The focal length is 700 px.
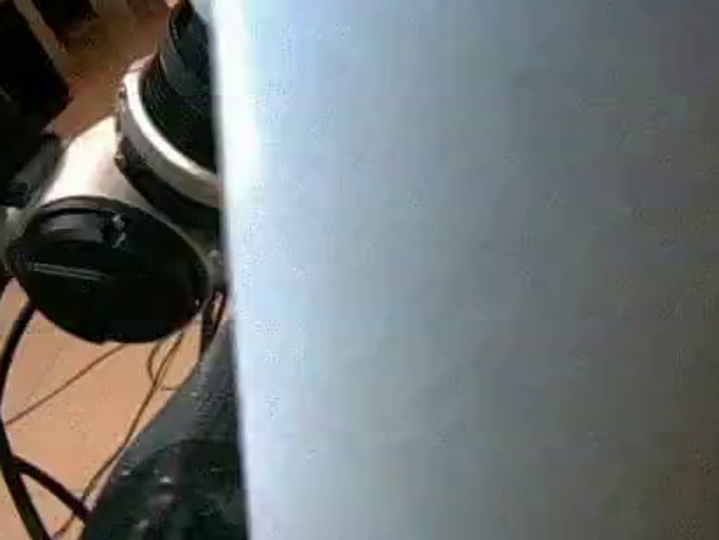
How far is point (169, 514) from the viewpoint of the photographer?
6.3 cm

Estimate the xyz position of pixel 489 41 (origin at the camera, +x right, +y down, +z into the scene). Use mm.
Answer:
(8, -13, 40)

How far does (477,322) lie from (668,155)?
16mm

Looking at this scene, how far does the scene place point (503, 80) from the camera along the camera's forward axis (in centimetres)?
4.0

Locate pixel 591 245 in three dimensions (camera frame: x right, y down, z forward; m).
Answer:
(0.015, -0.002, 0.043)

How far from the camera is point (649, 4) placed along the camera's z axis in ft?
0.12

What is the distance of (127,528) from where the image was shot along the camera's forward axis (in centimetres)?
6.2

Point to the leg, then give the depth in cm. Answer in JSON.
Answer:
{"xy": [582, 247], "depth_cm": 4.3}

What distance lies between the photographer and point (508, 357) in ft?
0.15

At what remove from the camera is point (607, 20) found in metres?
0.04

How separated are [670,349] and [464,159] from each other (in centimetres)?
1.9

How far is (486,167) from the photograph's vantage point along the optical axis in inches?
1.67

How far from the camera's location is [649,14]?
0.123ft

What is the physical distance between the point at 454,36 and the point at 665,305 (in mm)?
22
